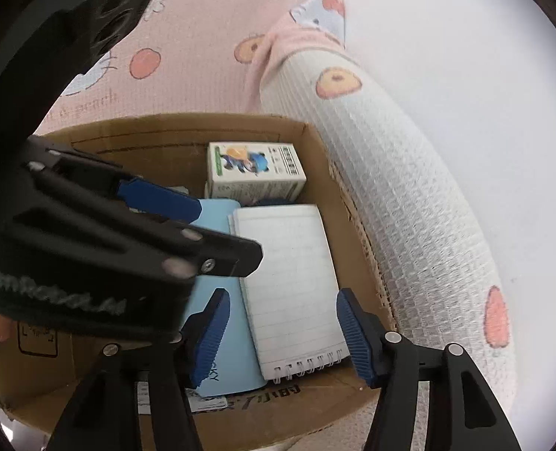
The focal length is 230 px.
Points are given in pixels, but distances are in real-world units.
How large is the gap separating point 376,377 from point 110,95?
1.912 feet

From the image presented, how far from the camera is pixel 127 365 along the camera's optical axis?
0.174 ft

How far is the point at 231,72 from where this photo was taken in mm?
387

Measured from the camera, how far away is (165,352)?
0.201 feet

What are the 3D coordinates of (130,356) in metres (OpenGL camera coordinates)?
(-0.051, -0.045, -0.057)

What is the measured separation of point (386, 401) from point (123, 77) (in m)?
0.579

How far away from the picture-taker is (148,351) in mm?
62

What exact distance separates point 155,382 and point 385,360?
0.075 m

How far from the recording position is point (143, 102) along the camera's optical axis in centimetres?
36.9

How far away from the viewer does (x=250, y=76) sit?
0.391 meters

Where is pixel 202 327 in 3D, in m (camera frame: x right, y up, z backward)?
(-0.029, -0.039, -0.078)

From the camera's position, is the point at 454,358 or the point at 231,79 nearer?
the point at 454,358

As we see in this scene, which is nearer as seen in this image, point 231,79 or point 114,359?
point 114,359

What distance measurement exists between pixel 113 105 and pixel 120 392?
1.728 ft

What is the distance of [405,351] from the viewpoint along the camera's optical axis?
0.201ft

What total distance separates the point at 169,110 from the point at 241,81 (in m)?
0.161

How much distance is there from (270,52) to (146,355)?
45.9 centimetres

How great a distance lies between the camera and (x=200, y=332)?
0.075 m

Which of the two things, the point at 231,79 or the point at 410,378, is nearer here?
the point at 410,378

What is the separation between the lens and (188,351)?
0.066m

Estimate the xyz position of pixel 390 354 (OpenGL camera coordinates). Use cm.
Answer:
(4.0, -4.5, -6.4)
